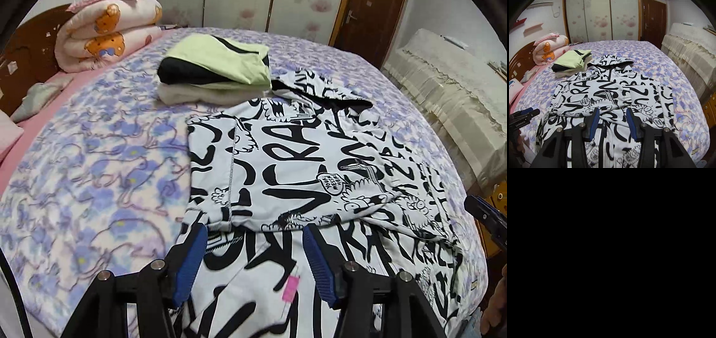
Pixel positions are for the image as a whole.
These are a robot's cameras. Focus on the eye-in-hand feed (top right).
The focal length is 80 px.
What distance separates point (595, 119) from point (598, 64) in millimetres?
469

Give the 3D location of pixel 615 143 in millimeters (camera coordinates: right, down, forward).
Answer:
(8, 162, 195)

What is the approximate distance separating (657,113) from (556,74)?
667 millimetres

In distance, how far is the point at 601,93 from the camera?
1.089ft

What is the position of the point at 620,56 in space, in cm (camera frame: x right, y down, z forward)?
(6.7, -28.7, 65.3)

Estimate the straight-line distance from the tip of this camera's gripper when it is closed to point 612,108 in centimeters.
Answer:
15.4

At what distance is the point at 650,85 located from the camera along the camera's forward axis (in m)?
0.363

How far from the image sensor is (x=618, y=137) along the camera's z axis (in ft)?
0.699

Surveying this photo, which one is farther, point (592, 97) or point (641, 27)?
point (641, 27)

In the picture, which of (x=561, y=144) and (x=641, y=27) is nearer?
(x=561, y=144)

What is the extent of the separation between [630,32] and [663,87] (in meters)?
1.840

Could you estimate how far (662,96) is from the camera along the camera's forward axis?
1.005 feet

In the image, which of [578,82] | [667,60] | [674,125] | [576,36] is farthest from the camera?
[576,36]

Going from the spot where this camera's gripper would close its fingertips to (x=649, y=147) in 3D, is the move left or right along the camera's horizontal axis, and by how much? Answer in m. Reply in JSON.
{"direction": "right", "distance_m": 0.028}

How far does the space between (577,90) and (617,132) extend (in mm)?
268

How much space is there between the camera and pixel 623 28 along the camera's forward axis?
58.75 inches

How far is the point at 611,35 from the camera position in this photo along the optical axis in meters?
1.651

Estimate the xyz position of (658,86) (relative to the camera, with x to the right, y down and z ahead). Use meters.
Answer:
(0.224, -0.010, 0.349)

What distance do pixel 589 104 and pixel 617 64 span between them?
1.065ft

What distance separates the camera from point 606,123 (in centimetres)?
25.1

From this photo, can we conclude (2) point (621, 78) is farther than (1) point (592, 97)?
Yes

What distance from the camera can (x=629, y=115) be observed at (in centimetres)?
10.1

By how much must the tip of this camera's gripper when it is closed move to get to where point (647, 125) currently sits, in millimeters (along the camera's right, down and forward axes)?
(36, 3, -55)

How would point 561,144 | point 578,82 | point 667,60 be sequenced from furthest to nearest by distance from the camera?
point 667,60
point 578,82
point 561,144

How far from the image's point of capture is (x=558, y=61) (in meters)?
0.461

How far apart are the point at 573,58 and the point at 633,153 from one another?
643 mm

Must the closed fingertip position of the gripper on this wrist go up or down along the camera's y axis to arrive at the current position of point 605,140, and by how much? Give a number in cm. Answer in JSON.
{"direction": "down", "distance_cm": 11.9}
